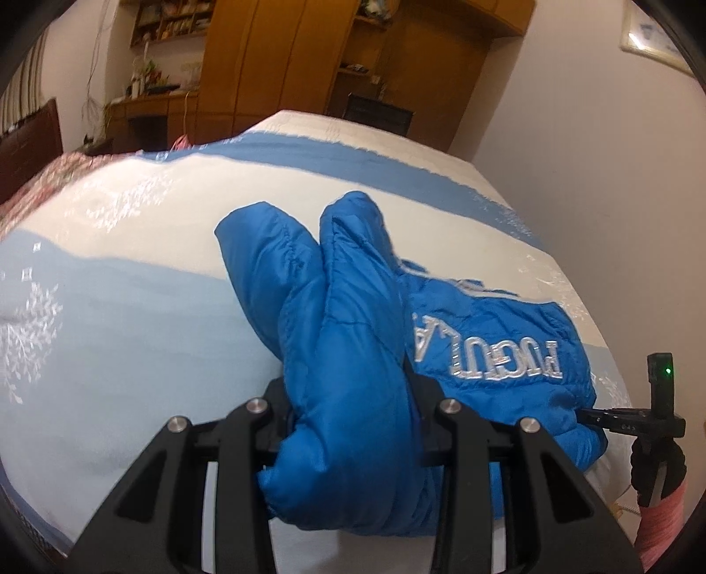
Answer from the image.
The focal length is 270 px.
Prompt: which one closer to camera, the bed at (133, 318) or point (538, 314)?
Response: Between the bed at (133, 318) and point (538, 314), the one that comes first in depth is the bed at (133, 318).

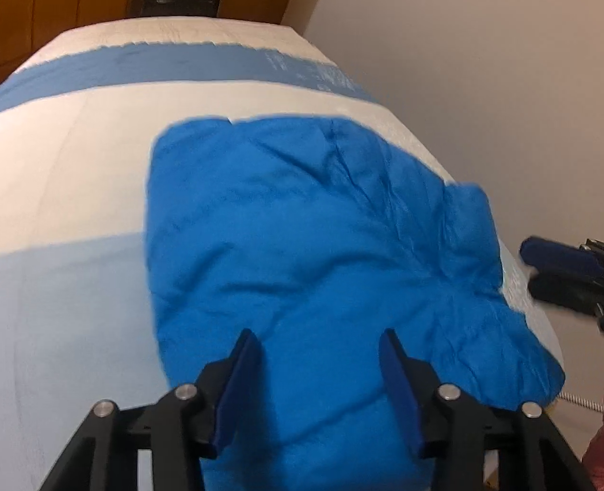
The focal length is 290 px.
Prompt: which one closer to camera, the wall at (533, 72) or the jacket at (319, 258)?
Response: Between the wall at (533, 72) and the jacket at (319, 258), the one that comes first in depth is the jacket.

